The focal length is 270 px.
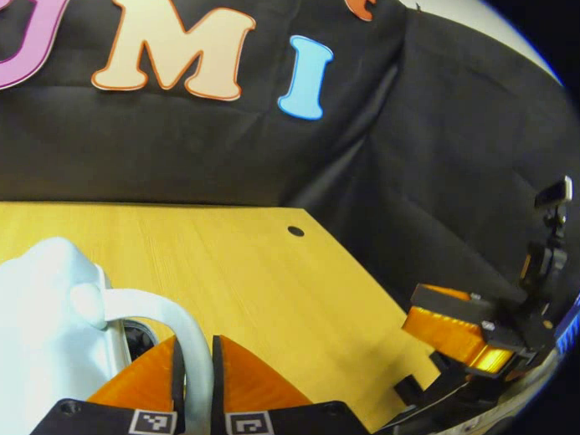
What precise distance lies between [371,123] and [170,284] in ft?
3.067

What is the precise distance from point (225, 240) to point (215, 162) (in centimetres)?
23.8

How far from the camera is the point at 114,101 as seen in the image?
43.1 centimetres

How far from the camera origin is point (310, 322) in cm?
51.2

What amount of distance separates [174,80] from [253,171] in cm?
37.2

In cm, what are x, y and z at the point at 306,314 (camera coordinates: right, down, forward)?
(4.5, 22.4, 52.9)

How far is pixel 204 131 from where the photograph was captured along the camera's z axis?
0.609 m

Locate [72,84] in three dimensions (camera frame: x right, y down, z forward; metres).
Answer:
(-0.405, -0.332, 0.346)

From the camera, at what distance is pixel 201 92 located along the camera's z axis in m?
0.542

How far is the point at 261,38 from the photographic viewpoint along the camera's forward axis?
54.7 centimetres

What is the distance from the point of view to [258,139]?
715mm

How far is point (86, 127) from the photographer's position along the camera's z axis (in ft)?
1.395

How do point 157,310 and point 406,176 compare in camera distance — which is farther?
point 406,176

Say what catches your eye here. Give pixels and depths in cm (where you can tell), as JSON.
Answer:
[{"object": "suitcase lid", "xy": [12, 360]}, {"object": "wooden table", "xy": [254, 277], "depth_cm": 56.8}]

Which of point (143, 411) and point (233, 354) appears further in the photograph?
point (233, 354)

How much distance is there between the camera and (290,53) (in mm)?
614

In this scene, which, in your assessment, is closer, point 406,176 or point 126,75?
point 126,75

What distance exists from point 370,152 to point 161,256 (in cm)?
88.0
